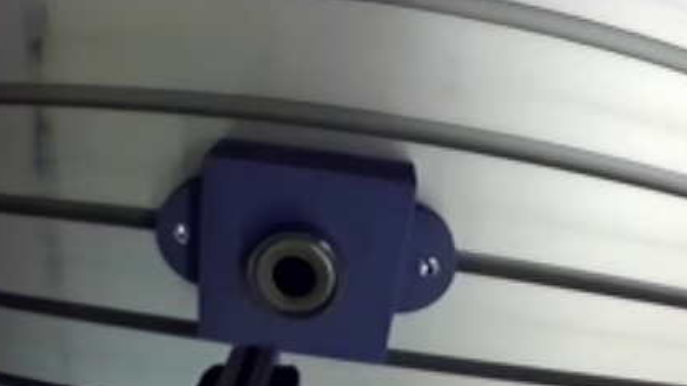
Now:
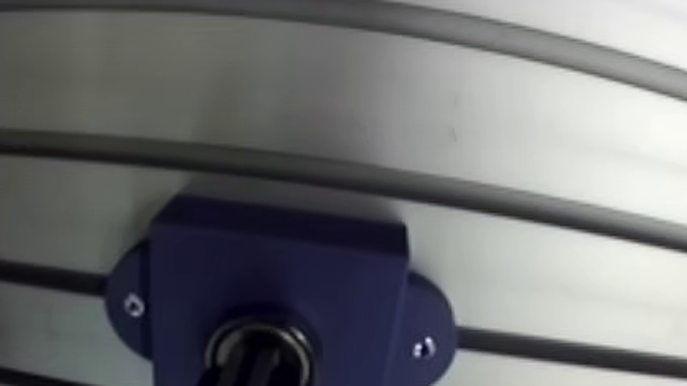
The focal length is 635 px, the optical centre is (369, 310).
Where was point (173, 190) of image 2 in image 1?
[218, 135]
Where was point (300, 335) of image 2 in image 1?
[328, 248]
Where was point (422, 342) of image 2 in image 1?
[427, 262]
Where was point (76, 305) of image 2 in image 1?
[129, 238]
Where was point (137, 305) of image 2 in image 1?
[184, 234]
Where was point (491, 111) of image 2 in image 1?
[484, 69]
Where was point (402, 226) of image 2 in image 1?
[410, 164]
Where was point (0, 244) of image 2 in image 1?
[61, 186]
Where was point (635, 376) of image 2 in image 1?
[613, 300]
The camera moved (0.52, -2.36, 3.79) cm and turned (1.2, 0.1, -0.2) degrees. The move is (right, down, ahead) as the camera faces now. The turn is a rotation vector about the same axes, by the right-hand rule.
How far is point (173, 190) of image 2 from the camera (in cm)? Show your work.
Same point in image 1: (218, 135)
Lens distortion: too large to triangulate
Depth ≈ 19.3 cm
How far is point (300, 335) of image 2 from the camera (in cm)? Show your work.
Same point in image 1: (328, 248)
Lens distortion: small
Corrected for the turn = (328, 248) rotated by (-1.2, -0.1, 0.2) degrees = (327, 261)
Disparity in y = 261 - 335 = -74 px
Pixels from centre = 261 - 310 = -49 px
Depth = (focal length · move down - pixels from centre · move ahead) / disparity = (635 · (-2.36) - (-49) · 3.79) / (-74) = (-1498.6 - (-185.71)) / (-74) = -1312.89 / (-74) = 17.7 cm
